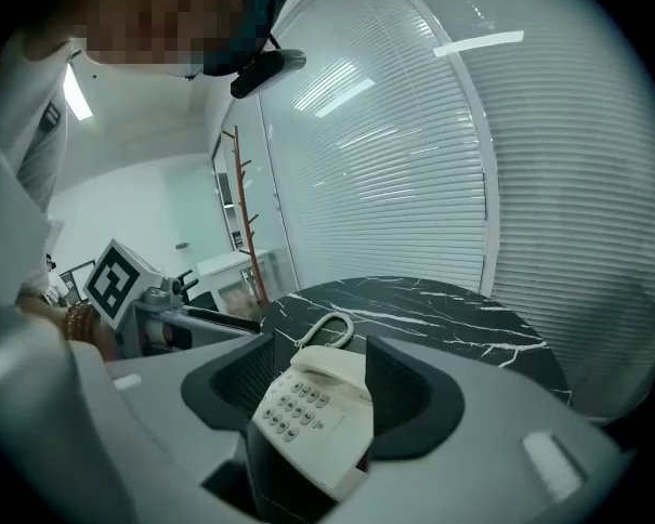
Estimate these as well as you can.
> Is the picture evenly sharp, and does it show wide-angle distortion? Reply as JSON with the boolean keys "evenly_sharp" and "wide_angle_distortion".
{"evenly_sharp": false, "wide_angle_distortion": true}
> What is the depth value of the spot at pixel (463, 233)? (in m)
0.427
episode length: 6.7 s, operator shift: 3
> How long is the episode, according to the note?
6.7 seconds
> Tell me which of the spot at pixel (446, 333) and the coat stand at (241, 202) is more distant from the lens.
coat stand at (241, 202)
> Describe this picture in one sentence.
A wide-angle view from a gripper shows a pale push-button desk phone between two dark jaws at a black marble-patterned table, with a person, glass partitions with blinds and a wooden coat stand around it.
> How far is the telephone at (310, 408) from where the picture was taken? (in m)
0.179
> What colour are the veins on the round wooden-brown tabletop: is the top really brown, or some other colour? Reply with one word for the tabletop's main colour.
Black
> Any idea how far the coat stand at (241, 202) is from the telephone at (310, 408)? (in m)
1.158
